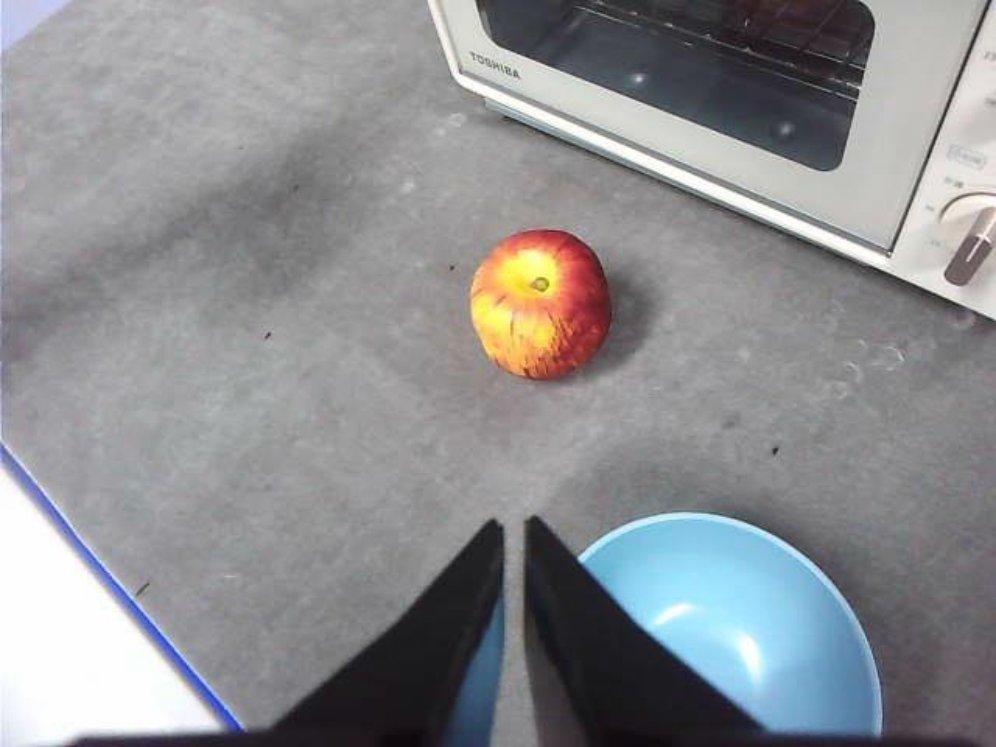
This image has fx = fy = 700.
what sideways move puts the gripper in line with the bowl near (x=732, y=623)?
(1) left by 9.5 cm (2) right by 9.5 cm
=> (2) right by 9.5 cm
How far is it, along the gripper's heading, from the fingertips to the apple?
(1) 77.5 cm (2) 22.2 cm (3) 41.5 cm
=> (2) 22.2 cm
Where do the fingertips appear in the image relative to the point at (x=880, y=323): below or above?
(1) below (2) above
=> (1) below
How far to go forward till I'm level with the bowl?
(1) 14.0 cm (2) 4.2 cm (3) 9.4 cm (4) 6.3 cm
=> (1) 14.0 cm
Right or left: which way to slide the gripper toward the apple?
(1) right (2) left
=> (1) right
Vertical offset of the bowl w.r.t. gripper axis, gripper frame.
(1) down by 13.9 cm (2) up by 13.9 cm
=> (1) down by 13.9 cm
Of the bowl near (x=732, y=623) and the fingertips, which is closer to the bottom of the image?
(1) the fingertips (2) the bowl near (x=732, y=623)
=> (2) the bowl near (x=732, y=623)
